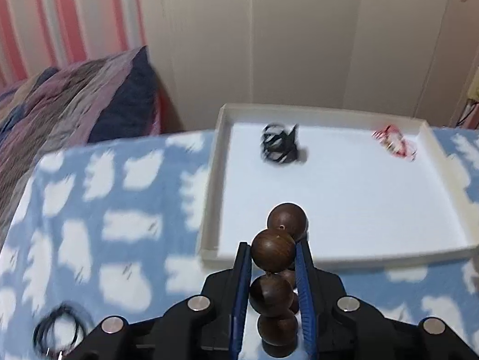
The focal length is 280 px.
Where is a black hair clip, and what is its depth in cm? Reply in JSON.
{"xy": [280, 143], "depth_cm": 36.1}
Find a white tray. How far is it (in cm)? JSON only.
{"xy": [451, 187], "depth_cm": 35.2}
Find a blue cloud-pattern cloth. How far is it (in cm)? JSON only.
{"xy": [99, 246], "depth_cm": 27.3}
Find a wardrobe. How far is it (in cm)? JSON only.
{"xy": [318, 3], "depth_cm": 88.3}
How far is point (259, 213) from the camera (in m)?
0.326
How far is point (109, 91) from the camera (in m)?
0.898
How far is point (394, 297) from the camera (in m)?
0.264
